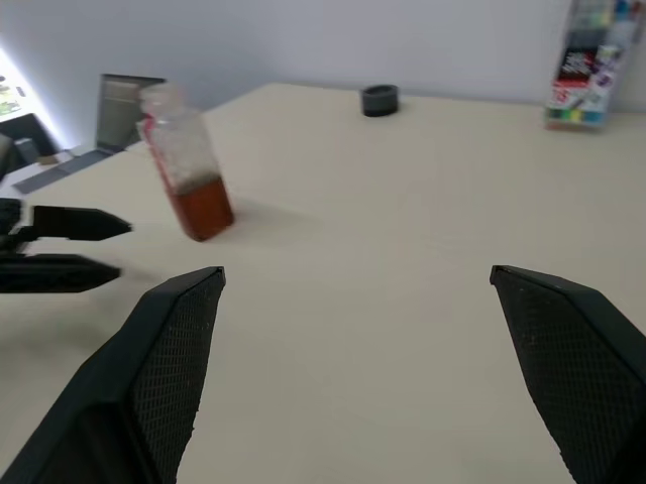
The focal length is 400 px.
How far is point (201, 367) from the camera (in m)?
0.08
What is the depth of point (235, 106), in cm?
80.4
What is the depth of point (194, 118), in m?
0.37
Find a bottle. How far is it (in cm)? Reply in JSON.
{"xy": [176, 135], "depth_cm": 36.4}
